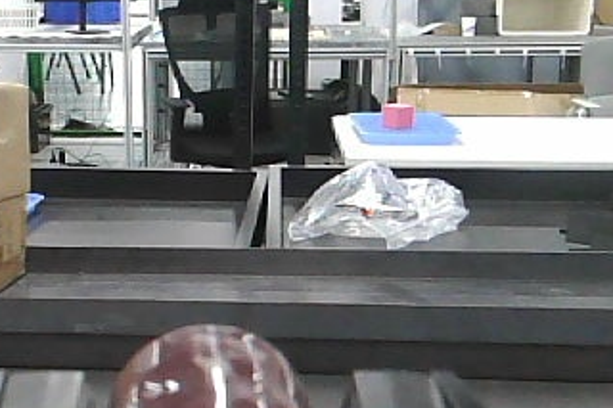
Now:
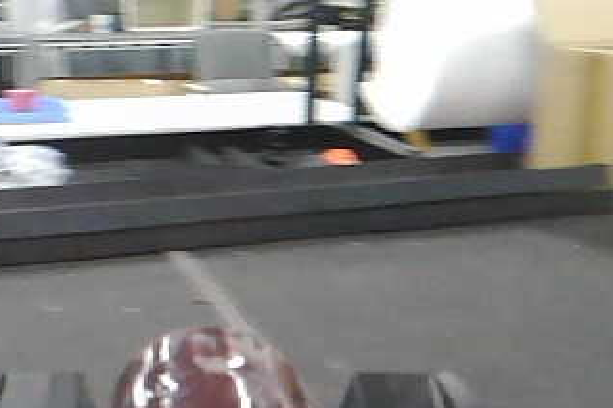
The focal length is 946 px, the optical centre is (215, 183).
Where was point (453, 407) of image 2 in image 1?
on the gripper
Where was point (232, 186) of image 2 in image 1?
out of view
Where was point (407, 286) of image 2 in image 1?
out of view
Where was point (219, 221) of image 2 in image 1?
out of view
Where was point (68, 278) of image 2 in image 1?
[518, 387]
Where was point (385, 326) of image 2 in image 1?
out of view
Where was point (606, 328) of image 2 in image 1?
out of view
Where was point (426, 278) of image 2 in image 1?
out of view
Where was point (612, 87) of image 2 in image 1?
out of view
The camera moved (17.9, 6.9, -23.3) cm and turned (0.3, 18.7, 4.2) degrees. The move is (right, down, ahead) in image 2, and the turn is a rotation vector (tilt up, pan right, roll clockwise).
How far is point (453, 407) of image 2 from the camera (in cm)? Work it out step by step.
Match in image 1: it moves with the camera, so can't triangulate
Estimated depth ≈ 10.2 cm
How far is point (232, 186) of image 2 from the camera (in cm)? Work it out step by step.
Match in image 1: out of view, so can't triangulate
Estimated depth ≈ 150.9 cm
